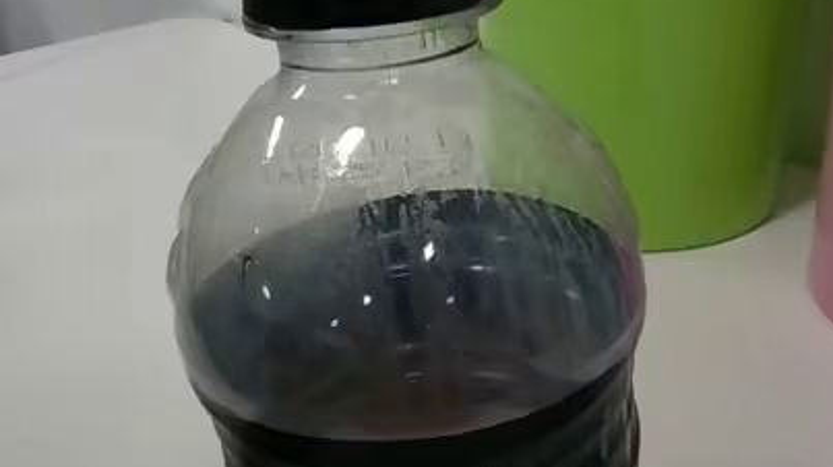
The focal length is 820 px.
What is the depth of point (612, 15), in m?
0.324
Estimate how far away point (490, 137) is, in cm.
10.0
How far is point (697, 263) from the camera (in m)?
0.368
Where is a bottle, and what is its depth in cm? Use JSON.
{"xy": [412, 331], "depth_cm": 9.6}
